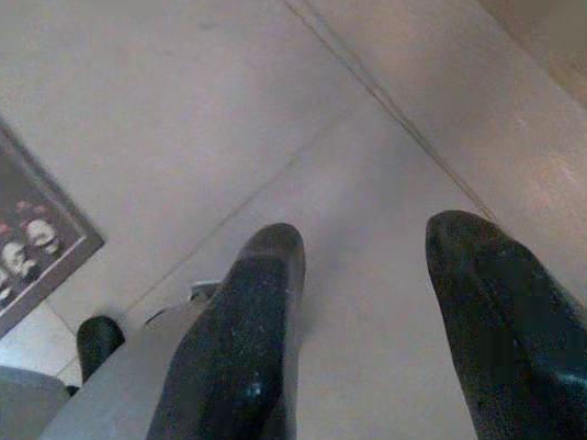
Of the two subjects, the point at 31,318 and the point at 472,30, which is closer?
the point at 472,30

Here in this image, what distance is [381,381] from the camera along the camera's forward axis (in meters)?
0.64

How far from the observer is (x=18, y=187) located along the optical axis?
2.183 feet

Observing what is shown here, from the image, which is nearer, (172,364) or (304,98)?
(172,364)

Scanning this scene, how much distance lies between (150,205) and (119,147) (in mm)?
100

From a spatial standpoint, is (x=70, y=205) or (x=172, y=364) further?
(x=70, y=205)

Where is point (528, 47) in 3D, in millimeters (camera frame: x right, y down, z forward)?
(196, -144, 357)

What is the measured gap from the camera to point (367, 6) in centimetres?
53.8

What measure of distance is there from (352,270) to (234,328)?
59.2 cm

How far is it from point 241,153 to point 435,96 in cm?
28.2

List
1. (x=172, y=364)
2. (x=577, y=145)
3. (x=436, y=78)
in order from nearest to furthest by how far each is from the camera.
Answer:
(x=172, y=364), (x=577, y=145), (x=436, y=78)

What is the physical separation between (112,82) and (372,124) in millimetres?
393

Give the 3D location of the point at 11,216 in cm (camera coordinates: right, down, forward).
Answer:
(-42.0, -0.5, 66.5)

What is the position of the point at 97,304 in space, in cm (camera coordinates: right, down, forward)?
(-28.7, 12.3, 65.8)

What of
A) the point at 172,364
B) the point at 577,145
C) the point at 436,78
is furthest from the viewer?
the point at 436,78

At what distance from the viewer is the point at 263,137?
650 millimetres

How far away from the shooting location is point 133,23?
0.66 meters

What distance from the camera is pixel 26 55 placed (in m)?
0.67

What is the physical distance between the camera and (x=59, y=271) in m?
0.66

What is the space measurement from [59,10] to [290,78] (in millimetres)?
368

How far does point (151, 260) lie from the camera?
65.6 centimetres

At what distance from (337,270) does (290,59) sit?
317 millimetres

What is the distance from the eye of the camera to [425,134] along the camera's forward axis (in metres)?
0.63
